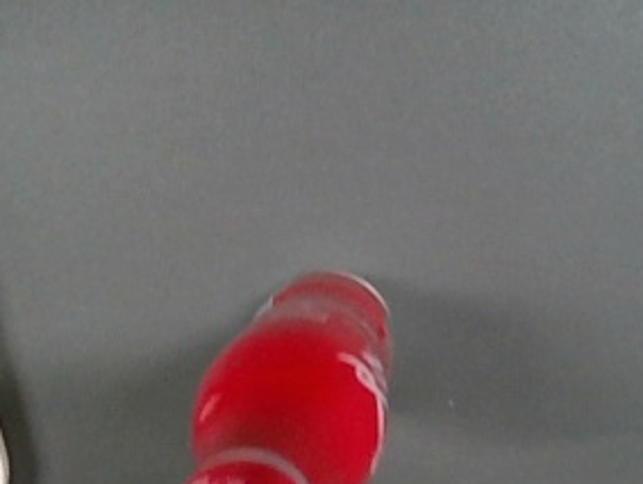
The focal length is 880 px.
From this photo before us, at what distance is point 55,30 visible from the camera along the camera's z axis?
335mm

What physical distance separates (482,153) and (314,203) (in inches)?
2.57

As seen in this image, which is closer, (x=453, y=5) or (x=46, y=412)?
(x=453, y=5)

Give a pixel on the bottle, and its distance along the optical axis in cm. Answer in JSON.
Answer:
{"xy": [289, 423], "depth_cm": 19.3}

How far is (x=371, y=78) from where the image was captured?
0.328 meters

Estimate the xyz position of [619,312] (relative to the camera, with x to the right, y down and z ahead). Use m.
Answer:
(0.113, 0.027, 0.330)

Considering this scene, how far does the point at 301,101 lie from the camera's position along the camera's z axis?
1.085 ft

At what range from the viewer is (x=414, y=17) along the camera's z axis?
1.064ft

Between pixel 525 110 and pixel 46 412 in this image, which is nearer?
pixel 525 110

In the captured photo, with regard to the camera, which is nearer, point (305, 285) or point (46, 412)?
point (305, 285)

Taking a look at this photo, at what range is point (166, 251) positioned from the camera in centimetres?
34.1

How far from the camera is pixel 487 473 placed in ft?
1.119

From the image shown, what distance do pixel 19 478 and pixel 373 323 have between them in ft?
0.547

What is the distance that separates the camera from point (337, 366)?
21.8 centimetres

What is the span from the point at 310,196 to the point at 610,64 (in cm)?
11.9

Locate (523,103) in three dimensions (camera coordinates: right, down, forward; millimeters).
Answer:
(74, -50, 325)

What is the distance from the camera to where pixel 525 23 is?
1.055ft
